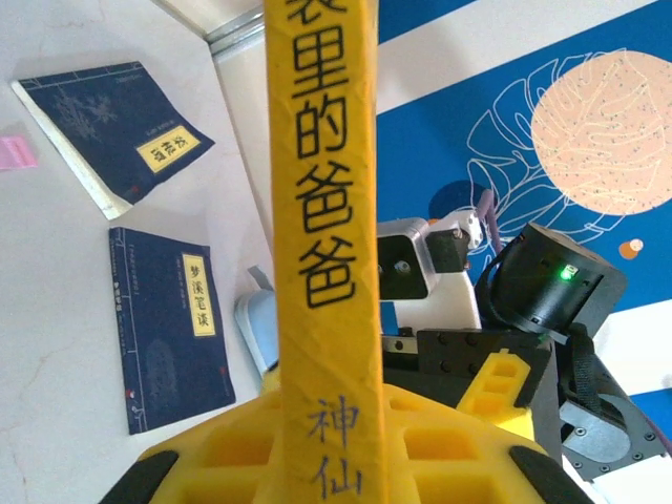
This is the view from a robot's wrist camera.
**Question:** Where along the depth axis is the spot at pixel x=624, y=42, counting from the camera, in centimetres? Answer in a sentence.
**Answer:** Along the camera's viewing axis, the spot at pixel x=624, y=42 is 57.8 cm out.

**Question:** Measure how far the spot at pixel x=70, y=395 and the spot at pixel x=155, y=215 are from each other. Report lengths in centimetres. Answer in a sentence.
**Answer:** As the crow flies, the spot at pixel x=70, y=395 to the spot at pixel x=155, y=215 is 20.7 cm.

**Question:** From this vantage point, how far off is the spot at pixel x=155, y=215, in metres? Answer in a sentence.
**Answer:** The z-distance from the camera to the spot at pixel x=155, y=215 is 0.448 m.

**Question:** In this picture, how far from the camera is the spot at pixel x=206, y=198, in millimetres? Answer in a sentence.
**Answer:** Looking through the camera, the spot at pixel x=206, y=198 is about 553 mm away.

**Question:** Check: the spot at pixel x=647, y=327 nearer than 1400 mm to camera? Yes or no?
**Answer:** Yes

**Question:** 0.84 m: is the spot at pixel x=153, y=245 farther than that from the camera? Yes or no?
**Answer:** No

